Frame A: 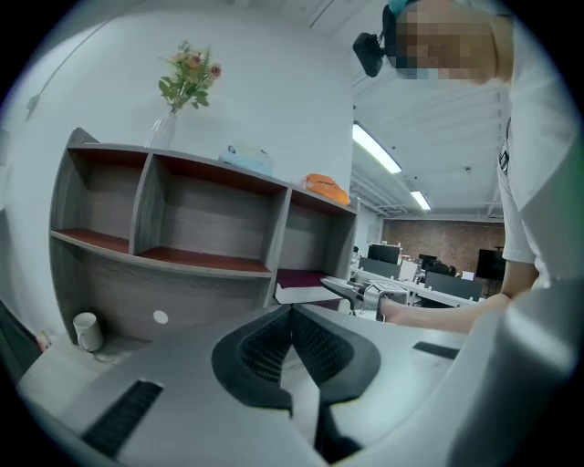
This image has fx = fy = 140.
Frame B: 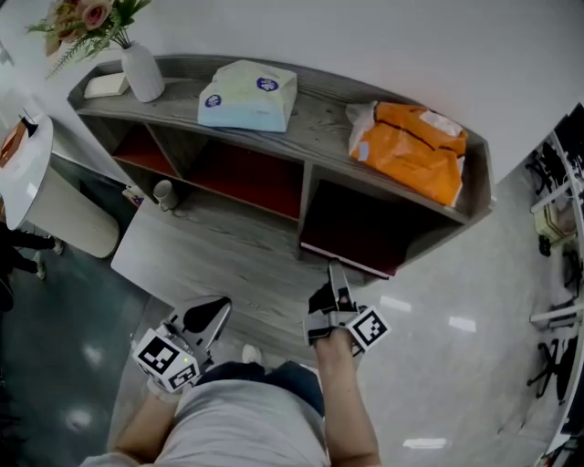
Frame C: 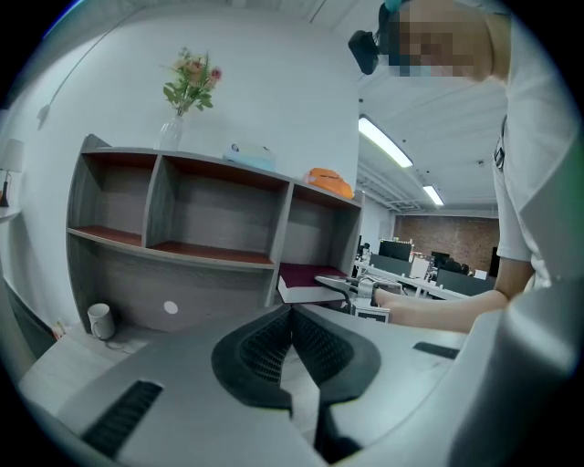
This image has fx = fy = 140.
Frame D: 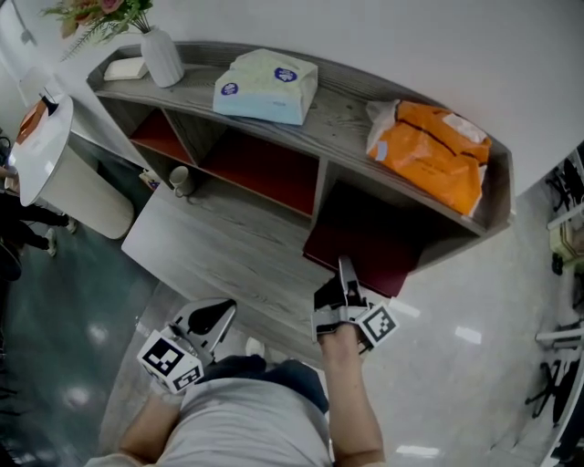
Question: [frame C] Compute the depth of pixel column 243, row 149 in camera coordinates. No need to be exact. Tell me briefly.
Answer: Roughly 30 centimeters from the viewpoint.

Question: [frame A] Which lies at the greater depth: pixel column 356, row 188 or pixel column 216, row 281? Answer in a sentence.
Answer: Pixel column 356, row 188 is further.

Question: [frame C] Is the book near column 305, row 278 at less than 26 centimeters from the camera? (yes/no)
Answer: no

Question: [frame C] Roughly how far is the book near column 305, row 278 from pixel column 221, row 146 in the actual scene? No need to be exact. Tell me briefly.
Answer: Around 47 centimeters, point to point.

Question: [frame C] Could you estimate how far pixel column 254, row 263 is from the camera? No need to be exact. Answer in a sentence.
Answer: It's 32 centimeters away.

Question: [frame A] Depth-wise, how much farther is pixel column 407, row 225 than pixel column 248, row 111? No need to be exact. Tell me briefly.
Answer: Just about 382 centimeters.

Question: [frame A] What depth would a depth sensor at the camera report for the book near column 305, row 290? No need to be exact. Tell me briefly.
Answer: Around 33 centimeters.

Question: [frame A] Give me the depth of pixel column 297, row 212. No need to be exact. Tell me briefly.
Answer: Roughly 47 centimeters.

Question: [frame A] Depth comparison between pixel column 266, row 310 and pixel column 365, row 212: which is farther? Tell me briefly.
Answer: Pixel column 365, row 212, by depth.

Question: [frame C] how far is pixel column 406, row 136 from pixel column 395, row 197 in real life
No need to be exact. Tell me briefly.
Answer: Approximately 286 centimeters.

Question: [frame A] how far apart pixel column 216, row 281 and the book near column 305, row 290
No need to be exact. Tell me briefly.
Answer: Around 27 centimeters.

